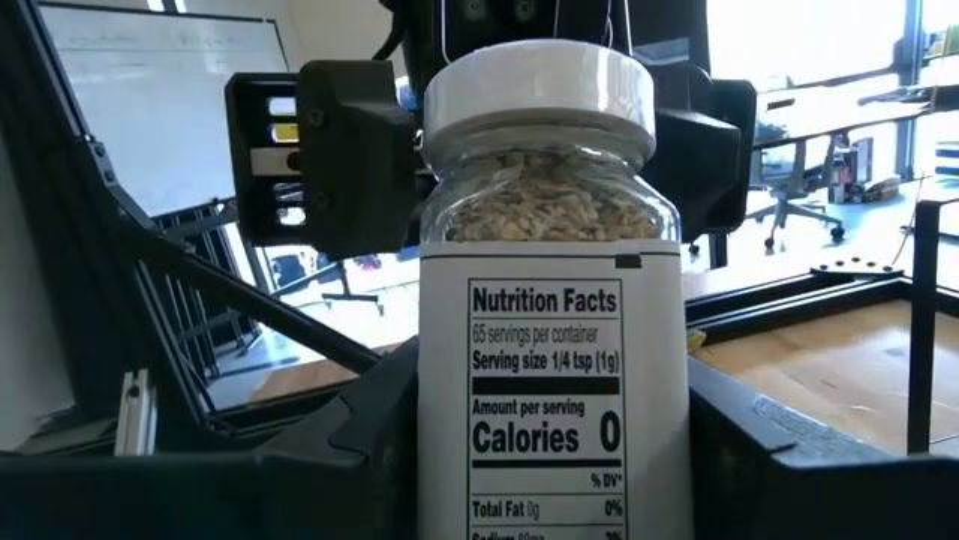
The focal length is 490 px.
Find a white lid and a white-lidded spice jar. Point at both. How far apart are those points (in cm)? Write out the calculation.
White lid: pixel (547, 80), depth ~ 7.7 cm
White-lidded spice jar: pixel (555, 402), depth ~ 7.0 cm
Difference in the image plane ~ 4.9 cm
Depth difference = 7.7 - 7.0 = 0.7 cm
Straight-line distance = sqrt(difference in the image plane**2 + depth difference**2) = sqrt(4.9**2 + 0.7**2) = 4.9 cm
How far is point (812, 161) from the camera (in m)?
2.978
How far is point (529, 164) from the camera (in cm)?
7.9
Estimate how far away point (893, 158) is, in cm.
322.6
